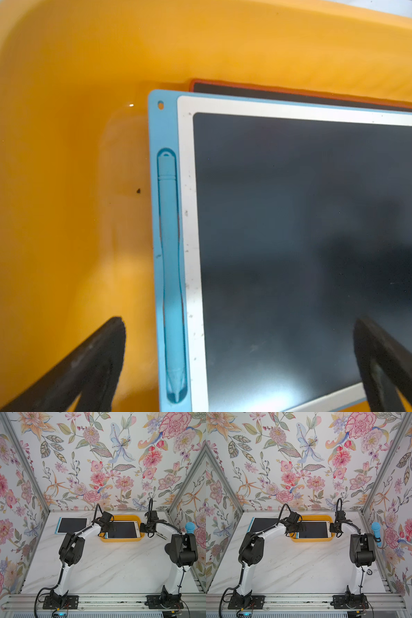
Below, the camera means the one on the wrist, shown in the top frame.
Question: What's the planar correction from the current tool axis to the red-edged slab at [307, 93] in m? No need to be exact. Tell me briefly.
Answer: Shift 0.05 m right and 0.07 m up.

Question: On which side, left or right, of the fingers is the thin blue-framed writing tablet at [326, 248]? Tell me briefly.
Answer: Hmm, right.

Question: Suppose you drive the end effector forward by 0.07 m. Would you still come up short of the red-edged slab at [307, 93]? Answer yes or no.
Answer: yes

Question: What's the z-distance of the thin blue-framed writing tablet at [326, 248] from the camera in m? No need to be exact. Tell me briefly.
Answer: I'd estimate 0.16 m.

